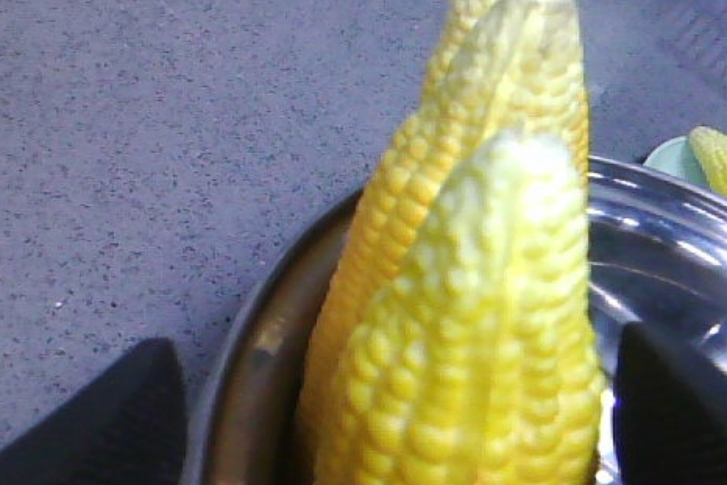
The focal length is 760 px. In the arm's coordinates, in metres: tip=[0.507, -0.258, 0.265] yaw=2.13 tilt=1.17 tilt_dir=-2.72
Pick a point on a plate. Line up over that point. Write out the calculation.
Plate: pixel (673, 158)
Spot straight below the gripper: (395, 389)
Gap right in the image ≈ 0.246 m
Gap up in the image ≈ 0.299 m
Image right, in the arm's axes = (cos(yaw), sin(yaw)) = (cos(2.13), sin(2.13)) = (-0.531, 0.848)
Image up, in the arm's axes = (-sin(yaw), cos(yaw)) = (-0.848, -0.531)
Move = gap right × image right + gap up × image up = 0.246 × (-0.531, 0.848) + 0.299 × (-0.848, -0.531) = (-0.384, 0.050) m
New position = tip + move = (0.507, -0.258) + (-0.384, 0.050) = (0.123, -0.208) m
Distance to move = √((-0.384)² + 0.050²) = 0.387 m
Lined up already (within 0.02 m)? 0.387 ≥ 0.02, so no
